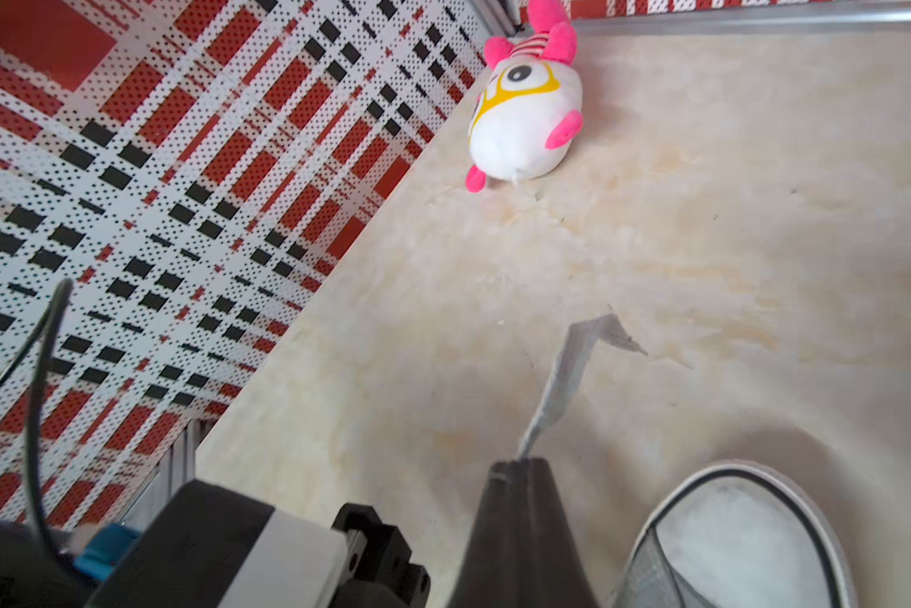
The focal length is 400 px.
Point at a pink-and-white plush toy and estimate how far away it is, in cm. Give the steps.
Pixel: (529, 118)
Edge pixels: (484, 89), (581, 95)
Span in pixels = √((581 - 484)² + (95 - 89)²) = 97 px
Actual span ≈ 8.9 cm
Distance from the camera = focal length × actual span / span in pixels = 400 × 8.9 / 97 = 36.7 cm
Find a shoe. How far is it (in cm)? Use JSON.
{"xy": [736, 557], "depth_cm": 16.2}
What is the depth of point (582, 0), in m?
0.54
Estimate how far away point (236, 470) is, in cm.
46.5
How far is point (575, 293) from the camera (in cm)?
31.8
